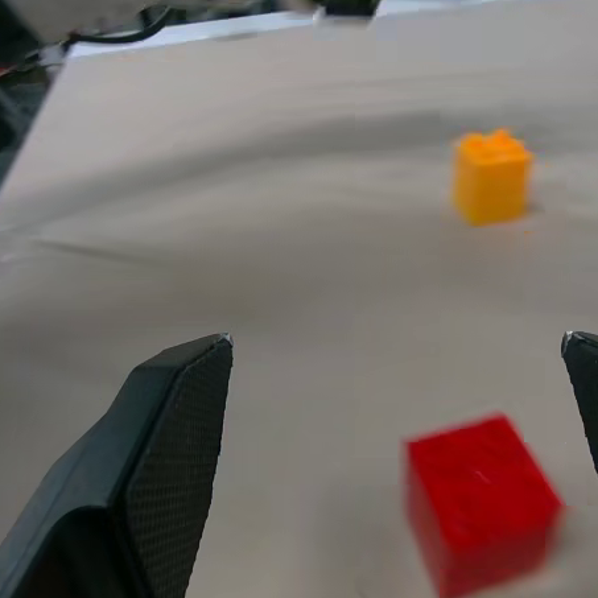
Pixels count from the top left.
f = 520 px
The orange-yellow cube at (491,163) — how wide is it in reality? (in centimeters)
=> 3.8
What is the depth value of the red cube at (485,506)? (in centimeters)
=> 13.3
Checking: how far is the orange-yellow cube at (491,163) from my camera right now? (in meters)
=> 0.269
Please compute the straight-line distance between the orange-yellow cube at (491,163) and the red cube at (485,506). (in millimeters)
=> 187
